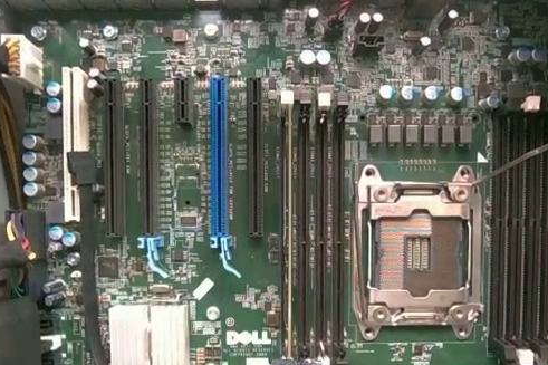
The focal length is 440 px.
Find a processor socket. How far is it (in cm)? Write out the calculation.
Position in the image: (417, 246)
Opposite edges: (417, 182), (417, 325)
Apparent size = 325 - 182 = 143 px
Actual size ≈ 8.5 cm
Depth = focal length · actual size / apparent size = 440 · 8.5 / 143 = 26.2 cm
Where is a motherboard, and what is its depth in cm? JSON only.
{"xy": [298, 207], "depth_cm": 26.1}
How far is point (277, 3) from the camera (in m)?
0.26
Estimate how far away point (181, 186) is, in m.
0.26
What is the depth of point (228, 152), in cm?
26.0
